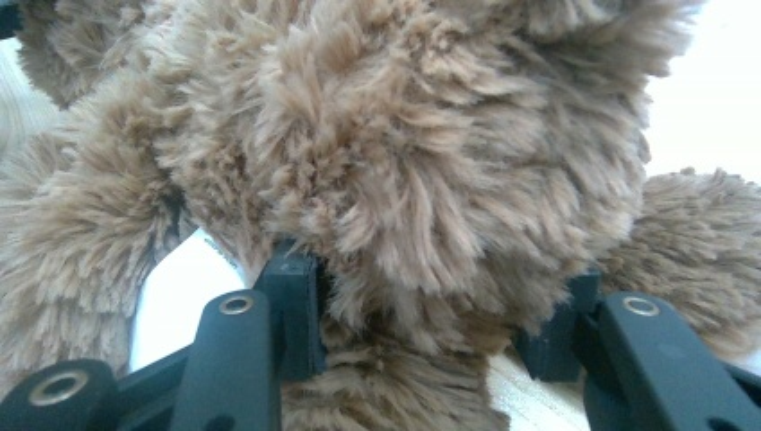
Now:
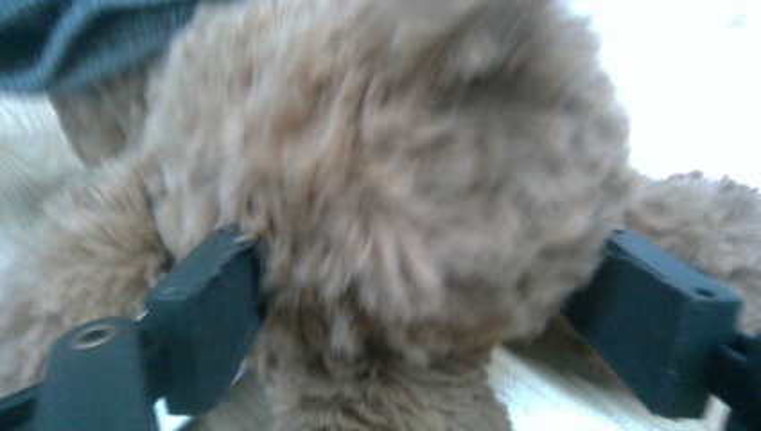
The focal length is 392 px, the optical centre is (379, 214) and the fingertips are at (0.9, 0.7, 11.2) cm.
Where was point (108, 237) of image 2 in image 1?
[62, 210]
